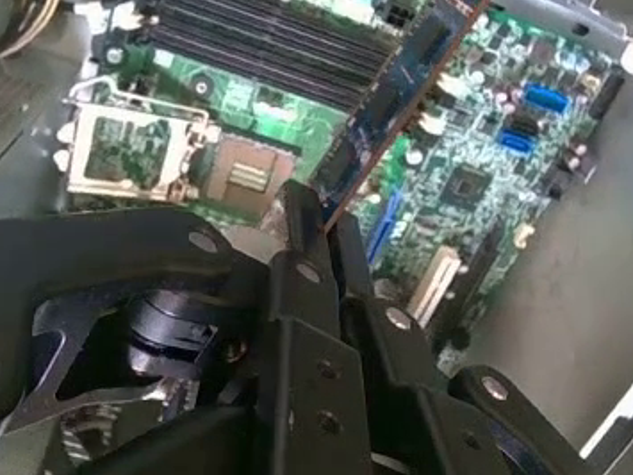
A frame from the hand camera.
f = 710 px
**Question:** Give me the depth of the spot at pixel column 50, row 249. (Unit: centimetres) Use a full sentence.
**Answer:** Measured from the camera, the spot at pixel column 50, row 249 is 8.9 cm away.

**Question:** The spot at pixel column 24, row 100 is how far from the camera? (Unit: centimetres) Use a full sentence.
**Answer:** The spot at pixel column 24, row 100 sits 28.6 cm from the camera.

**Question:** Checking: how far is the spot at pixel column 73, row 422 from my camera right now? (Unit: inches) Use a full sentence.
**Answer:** Looking through the camera, the spot at pixel column 73, row 422 is about 12.1 in away.

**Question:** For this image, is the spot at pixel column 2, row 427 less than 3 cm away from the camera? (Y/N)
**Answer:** N

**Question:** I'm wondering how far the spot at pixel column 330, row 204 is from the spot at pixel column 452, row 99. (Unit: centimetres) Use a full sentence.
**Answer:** A string stretched from the spot at pixel column 452, row 99 to the spot at pixel column 330, row 204 would measure 20.0 cm.

